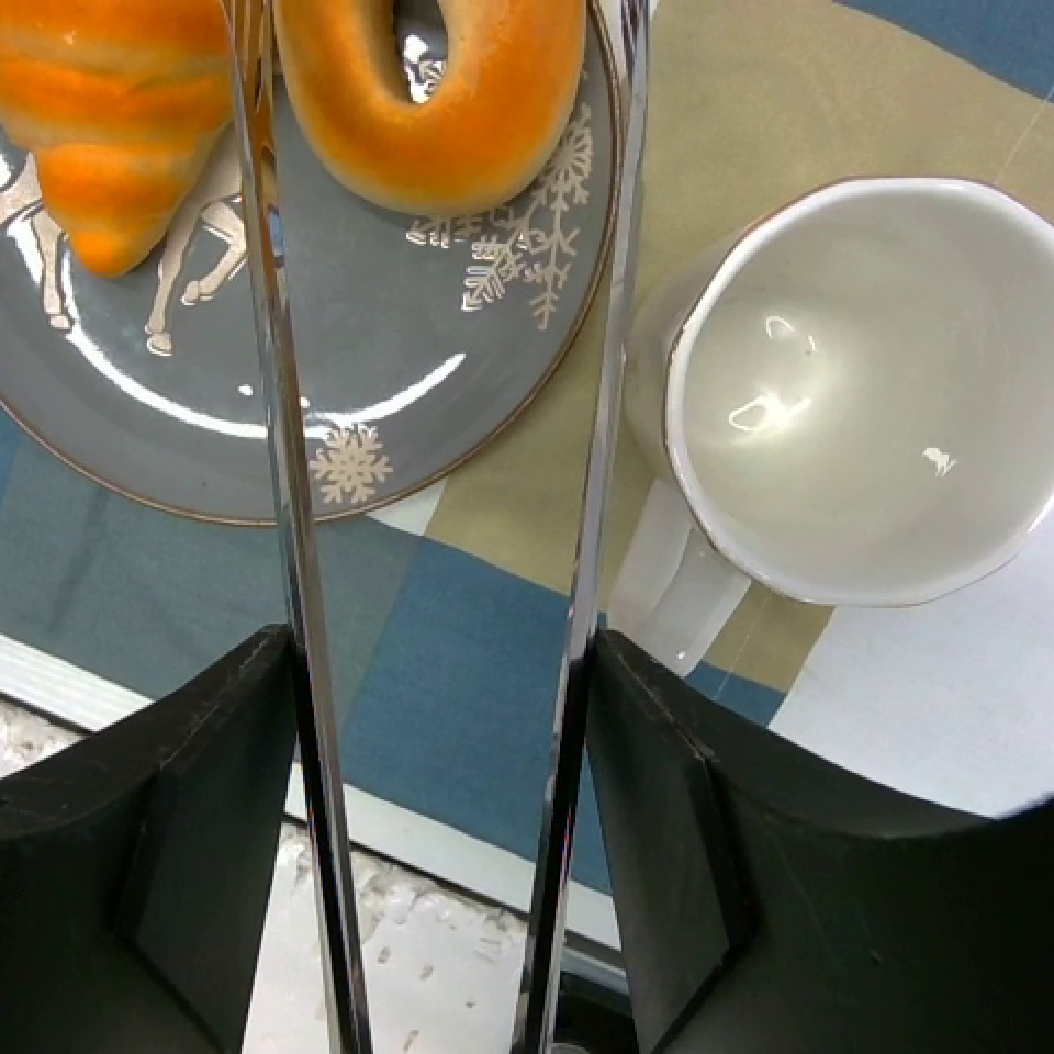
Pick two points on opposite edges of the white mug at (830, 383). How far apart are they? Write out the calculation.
Real size ≈ 8.2 cm
Endpoints: (779, 212), (896, 605)
Size in pixels = √((896 − 779)² + (605 − 212)²) = 410 px
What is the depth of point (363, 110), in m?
0.223
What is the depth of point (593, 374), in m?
0.273
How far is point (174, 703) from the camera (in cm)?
10.6
